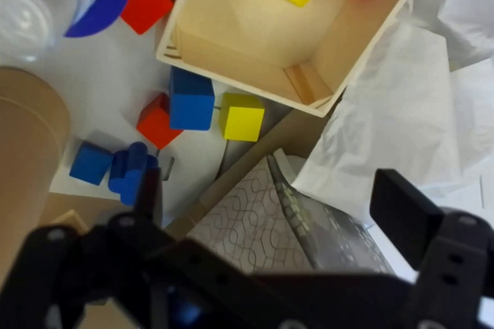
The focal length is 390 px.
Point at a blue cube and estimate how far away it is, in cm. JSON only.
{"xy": [191, 105], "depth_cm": 26.7}
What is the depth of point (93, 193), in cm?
39.7
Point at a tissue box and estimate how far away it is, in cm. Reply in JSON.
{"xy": [242, 217], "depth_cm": 30.4}
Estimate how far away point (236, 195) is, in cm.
32.9
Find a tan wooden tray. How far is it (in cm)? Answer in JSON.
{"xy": [232, 60], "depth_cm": 29.2}
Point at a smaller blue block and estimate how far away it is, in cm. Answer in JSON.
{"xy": [90, 163], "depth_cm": 35.4}
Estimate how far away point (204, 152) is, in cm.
37.0
